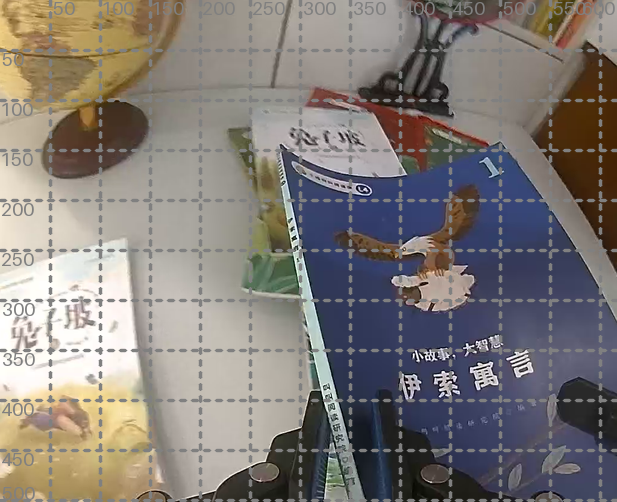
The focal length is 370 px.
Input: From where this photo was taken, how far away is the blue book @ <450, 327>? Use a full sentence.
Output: Along the camera's viewing axis, the blue book @ <450, 327> is 16.4 centimeters out.
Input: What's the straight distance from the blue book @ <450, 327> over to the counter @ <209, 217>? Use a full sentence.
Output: Between the blue book @ <450, 327> and the counter @ <209, 217>, the distance is 25.1 centimeters.
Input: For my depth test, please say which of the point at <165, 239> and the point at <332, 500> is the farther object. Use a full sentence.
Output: In terms of distance to the camera, between the point at <165, 239> and the point at <332, 500> the larger belongs to the point at <165, 239>.
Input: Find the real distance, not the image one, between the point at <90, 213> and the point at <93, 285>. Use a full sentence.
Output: The estimated distance from the point at <93, 285> to the point at <90, 213> is 9.0 centimeters.
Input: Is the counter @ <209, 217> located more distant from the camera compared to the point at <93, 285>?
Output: yes
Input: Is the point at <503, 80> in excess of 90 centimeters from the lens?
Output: no
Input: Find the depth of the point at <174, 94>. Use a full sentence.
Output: The point at <174, 94> has a depth from the camera of 46.4 centimeters.
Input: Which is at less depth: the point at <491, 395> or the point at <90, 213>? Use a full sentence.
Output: Between the point at <491, 395> and the point at <90, 213>, the one closer to the camera is the point at <491, 395>.
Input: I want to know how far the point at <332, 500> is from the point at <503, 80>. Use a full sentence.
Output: Measured point to point, the point at <332, 500> and the point at <503, 80> are 66.3 centimeters apart.
